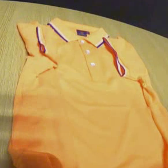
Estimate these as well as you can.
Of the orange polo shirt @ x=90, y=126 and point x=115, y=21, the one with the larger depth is point x=115, y=21.
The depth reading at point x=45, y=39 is 41.3 centimetres.
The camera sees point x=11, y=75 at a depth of 31.3 centimetres.
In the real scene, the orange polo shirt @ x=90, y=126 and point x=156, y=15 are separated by 60.1 centimetres, point to point.
